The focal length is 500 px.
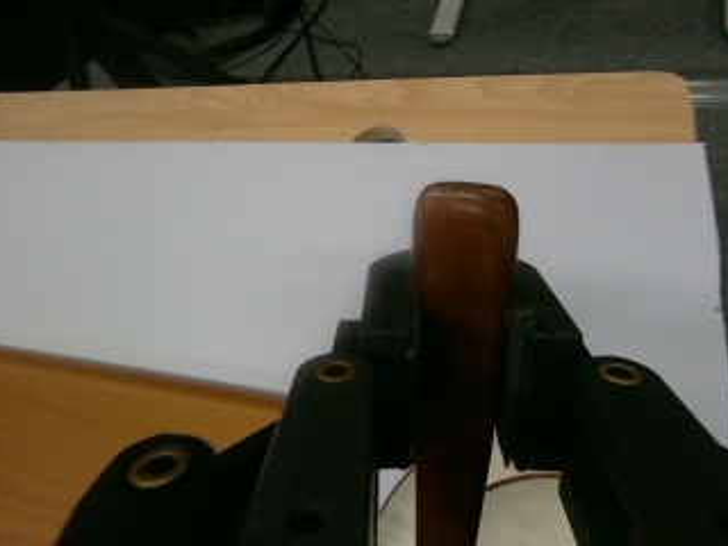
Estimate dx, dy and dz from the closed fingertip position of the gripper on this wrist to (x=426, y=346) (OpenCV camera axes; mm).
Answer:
(-6, 5, -25)

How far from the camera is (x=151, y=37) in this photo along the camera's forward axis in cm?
148.4

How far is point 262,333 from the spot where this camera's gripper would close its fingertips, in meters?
0.254

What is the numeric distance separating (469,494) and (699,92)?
1.394 metres

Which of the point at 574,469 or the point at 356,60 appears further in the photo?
the point at 356,60

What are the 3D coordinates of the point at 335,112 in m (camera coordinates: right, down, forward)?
(-0.026, -0.152, 0.471)

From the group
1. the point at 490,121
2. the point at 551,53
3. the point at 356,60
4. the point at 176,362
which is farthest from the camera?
the point at 356,60

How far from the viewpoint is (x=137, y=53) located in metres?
1.566

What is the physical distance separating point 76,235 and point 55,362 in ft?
0.423

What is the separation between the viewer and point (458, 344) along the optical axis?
0.085 meters

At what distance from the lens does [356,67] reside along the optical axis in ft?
4.897

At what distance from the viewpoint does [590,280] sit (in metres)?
0.299

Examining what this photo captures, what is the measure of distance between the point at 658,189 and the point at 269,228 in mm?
282

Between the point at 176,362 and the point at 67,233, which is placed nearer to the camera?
the point at 176,362

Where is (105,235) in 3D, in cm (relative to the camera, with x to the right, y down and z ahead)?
(-22.2, -3.2, 44.1)

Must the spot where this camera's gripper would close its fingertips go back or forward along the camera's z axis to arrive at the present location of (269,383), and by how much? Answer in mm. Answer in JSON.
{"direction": "forward", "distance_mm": 216}

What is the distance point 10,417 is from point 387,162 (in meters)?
0.333

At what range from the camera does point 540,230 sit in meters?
0.326

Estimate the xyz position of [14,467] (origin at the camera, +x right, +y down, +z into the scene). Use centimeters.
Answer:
(-23.4, 13.1, 34.6)

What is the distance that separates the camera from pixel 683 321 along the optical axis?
0.272 m

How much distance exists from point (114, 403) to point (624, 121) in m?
0.432

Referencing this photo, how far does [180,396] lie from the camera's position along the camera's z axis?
0.336 metres

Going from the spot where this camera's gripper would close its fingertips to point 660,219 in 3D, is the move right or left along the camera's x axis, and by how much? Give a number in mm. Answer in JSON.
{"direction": "right", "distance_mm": 175}

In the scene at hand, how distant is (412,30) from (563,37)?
17.60 inches

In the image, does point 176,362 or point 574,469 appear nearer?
point 574,469

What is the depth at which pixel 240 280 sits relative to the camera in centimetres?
37.6

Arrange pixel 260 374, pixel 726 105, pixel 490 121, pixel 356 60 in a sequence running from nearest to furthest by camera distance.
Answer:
1. pixel 260 374
2. pixel 490 121
3. pixel 726 105
4. pixel 356 60
